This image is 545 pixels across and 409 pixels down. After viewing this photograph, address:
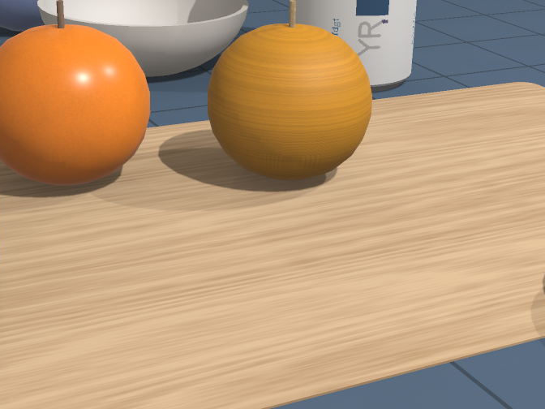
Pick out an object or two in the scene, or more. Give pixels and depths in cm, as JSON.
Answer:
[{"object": "bowl", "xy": [158, 40], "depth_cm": 53.4}]

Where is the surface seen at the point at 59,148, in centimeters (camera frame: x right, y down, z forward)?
(-7.7, -2.0, 39.4)

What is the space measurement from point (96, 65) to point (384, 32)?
0.192m

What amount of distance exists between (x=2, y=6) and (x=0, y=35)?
27mm

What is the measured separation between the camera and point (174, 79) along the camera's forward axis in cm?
56.6

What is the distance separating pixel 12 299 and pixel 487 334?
0.146 meters

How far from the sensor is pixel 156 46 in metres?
0.536

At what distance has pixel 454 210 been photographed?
411 mm

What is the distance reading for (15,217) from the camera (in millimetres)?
394

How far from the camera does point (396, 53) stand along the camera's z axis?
55.0 centimetres

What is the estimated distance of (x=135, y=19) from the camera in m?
0.625

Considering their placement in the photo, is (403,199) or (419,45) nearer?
(403,199)

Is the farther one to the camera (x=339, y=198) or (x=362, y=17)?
(x=362, y=17)

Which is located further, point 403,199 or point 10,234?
point 403,199

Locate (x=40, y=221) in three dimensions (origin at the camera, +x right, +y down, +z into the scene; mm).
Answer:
(-83, 6, 392)

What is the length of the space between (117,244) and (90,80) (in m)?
0.062

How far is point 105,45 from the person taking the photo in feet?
1.325

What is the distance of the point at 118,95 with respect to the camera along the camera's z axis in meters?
0.398
